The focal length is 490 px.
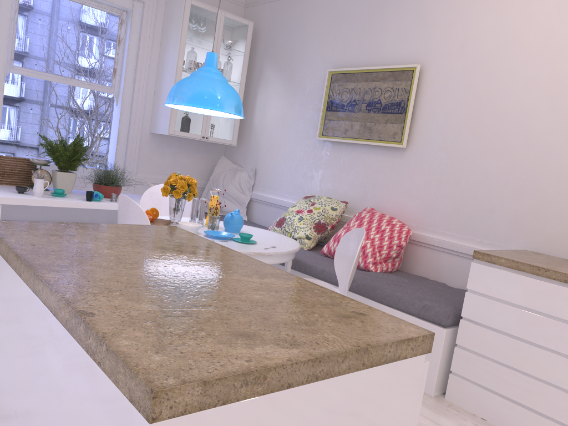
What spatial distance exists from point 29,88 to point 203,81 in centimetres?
525

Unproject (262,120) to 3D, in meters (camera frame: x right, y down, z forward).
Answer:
(-0.23, -0.97, 5.19)

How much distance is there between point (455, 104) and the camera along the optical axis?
11.5 ft

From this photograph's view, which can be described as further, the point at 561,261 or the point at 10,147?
the point at 10,147

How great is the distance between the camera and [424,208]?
367 cm

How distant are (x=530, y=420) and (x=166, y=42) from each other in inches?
171

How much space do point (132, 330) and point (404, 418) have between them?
1.97 ft

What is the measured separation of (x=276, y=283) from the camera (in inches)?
49.8

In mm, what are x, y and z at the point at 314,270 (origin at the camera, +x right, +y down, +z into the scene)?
(214, 402, 3415)

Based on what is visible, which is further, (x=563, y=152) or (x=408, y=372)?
(x=563, y=152)

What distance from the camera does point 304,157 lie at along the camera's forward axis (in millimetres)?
4678

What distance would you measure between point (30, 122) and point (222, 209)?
4.01 metres

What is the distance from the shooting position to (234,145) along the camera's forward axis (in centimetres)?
529

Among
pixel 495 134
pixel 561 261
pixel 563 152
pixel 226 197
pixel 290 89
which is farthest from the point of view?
pixel 226 197

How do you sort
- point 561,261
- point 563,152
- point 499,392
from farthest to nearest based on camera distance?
point 563,152 > point 561,261 > point 499,392

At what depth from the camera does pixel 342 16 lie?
4388 mm

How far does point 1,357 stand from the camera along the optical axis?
1.23m

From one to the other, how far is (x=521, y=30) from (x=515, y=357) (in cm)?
208

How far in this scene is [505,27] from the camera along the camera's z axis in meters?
3.27

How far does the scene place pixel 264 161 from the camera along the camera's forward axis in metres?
5.13

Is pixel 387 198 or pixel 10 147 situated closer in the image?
pixel 387 198

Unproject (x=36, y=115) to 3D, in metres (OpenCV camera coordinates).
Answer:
(-3.72, -1.47, 7.38)

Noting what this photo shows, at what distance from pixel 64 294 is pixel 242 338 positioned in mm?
361
